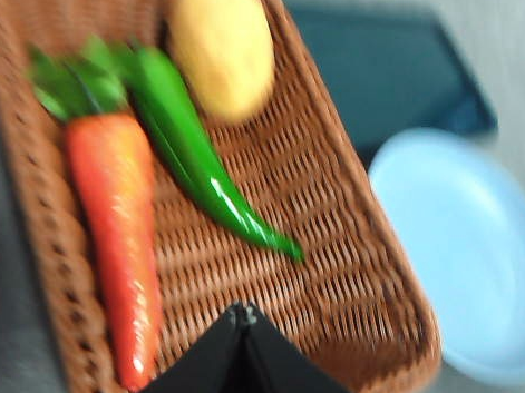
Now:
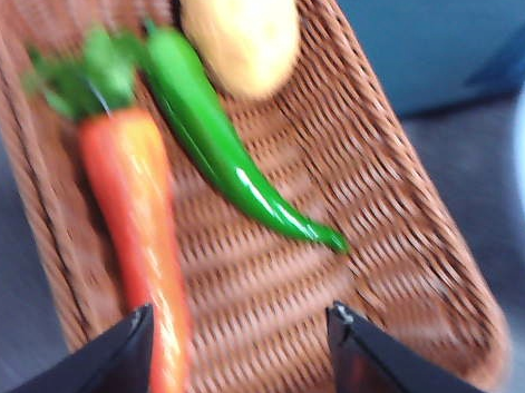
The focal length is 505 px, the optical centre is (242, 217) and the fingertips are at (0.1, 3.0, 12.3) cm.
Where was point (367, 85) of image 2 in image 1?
[327, 112]
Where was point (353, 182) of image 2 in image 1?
[312, 198]
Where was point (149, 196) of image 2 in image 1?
[133, 191]
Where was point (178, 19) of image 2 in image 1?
[165, 45]
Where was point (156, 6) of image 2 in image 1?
[143, 32]
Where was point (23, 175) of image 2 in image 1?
[22, 159]
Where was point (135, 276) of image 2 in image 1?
[113, 264]
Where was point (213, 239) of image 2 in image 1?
[182, 241]
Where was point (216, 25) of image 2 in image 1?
[202, 51]
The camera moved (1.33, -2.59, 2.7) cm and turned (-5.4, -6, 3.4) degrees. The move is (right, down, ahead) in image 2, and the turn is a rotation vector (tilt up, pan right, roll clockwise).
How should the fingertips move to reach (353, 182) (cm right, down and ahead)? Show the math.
Same point in image 1: (312, 198)
Lens distortion: small
Without the rotation = (312, 198) rotated by (5.4, 6, -3.4) degrees = (365, 143)
Parallax in y = 143 - 182 = -39 px
Pixels from centre = 143 - 217 = -74 px
Depth = (focal length * move down - pixels from centre * move ahead) / parallax = (505 * (-2.59) - (-74) * 2.7) / (-39) = (-1307.95 - (-199.8)) / (-39) = -1108.15 / (-39) = 28.4 cm
Right of the camera = (x - centre x) * depth / focal length = (353 - 242) * 28.4 / 505 = 6.2 cm
Down from the camera = (y - centre y) * depth / focal length = (182 - 217) * 28.4 / 505 = -2.0 cm
Offset = (right, down, depth) - fingertips = (6.2, -2.0, 28.4) - (0.1, 3.0, 12.3) = (6.1, -5.0, 16.1) cm
Between the fingers? no
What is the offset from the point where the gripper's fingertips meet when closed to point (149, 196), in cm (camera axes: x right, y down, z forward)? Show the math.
Same point in image 1: (133, 191)
Lens distortion: small
Without the rotation = (133, 191) rotated by (5.4, 6, -3.4) degrees = (184, 149)
Parallax in y = 149 - 196 = -47 px
Pixels from centre = 149 - 217 = -68 px
Depth = (focal length * move down - pixels from centre * move ahead) / parallax = (505 * (-2.59) - (-68) * 2.7) / (-47) = (-1307.95 - (-183.6)) / (-47) = -1124.35 / (-47) = 23.9 cm
Right of the camera = (x - centre x) * depth / focal length = (149 - 242) * 23.9 / 505 = -4.4 cm
Down from the camera = (y - centre y) * depth / focal length = (196 - 217) * 23.9 / 505 = -1.0 cm
Offset = (right, down, depth) - fingertips = (-4.4, -1.0, 23.9) - (0.1, 3.0, 12.3) = (-4.5, -4.0, 11.6) cm
Between the fingers? no
